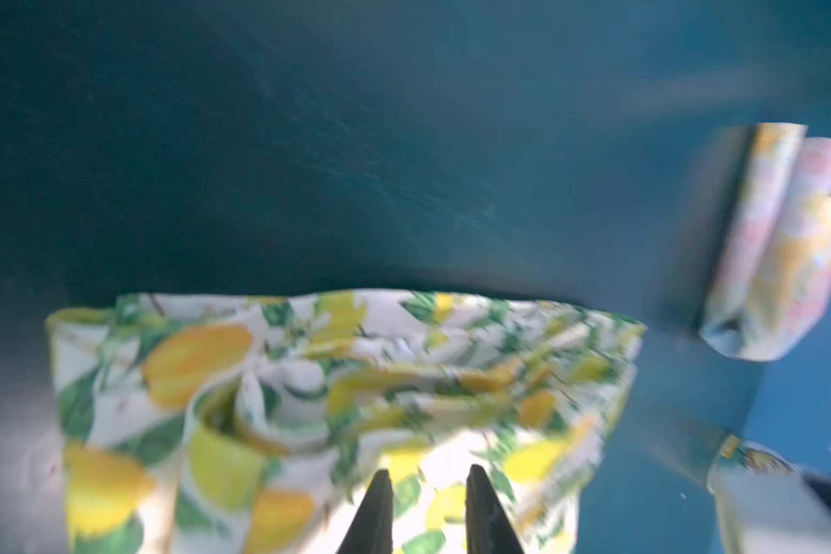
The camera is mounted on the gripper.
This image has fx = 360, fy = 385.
Query: How far apart sideways are the gripper tips and the cloth at (794, 225), and in what direction?
Result: For the cloth at (794, 225): 27.6cm right.
Query: Tell me how much farther the gripper must advance to line up with the cloth at (794, 225).
Result: 19.0cm from the fingertips.
